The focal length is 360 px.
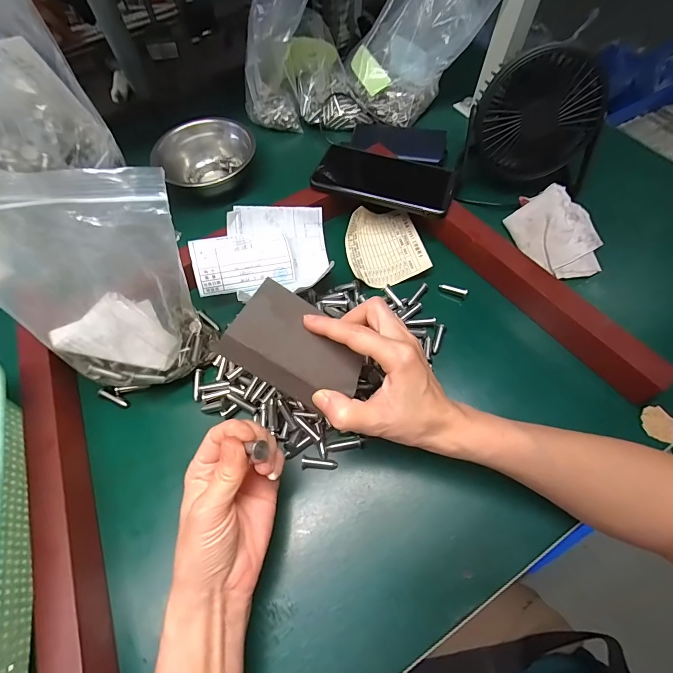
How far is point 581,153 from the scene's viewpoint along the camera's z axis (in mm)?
416

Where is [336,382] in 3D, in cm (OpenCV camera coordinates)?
(0.0, 3.2, 25.5)

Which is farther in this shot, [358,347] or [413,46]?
[413,46]

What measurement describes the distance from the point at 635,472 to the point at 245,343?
280mm

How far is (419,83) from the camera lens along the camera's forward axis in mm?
517

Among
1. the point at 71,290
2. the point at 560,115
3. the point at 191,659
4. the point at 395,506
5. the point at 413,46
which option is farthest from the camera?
the point at 413,46

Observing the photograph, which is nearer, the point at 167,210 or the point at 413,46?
the point at 167,210

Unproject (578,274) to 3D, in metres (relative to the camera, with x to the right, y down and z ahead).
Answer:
(0.262, -0.067, 0.392)

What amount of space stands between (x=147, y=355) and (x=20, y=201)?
139 millimetres

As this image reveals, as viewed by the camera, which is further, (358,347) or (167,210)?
(358,347)

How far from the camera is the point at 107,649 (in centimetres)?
25.2

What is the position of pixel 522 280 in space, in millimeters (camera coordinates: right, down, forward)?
(182, -55, 354)

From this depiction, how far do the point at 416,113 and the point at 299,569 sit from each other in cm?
57.1

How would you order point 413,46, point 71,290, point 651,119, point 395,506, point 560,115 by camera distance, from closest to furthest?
1. point 71,290
2. point 395,506
3. point 560,115
4. point 413,46
5. point 651,119

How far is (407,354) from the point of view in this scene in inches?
9.71

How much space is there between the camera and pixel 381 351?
0.819 ft

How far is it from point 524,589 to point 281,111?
685 millimetres

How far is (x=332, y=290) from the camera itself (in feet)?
1.295

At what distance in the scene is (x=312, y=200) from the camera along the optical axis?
429 mm

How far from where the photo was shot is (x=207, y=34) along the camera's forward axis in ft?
2.042

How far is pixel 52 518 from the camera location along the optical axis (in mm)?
268

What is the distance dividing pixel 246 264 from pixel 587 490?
34.8 centimetres

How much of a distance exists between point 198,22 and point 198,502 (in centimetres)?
76.3
